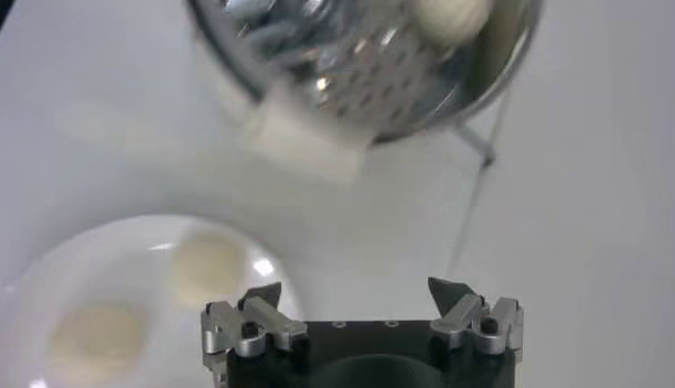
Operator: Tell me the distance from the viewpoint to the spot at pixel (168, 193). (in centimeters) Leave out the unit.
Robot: 40.8
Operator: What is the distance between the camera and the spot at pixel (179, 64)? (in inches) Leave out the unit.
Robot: 16.2
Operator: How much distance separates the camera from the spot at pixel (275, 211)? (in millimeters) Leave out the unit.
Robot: 451
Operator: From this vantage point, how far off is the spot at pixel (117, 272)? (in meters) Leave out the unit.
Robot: 0.387
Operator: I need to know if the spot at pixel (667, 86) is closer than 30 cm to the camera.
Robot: No.
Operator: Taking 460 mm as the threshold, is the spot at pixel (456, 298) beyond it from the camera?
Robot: No.
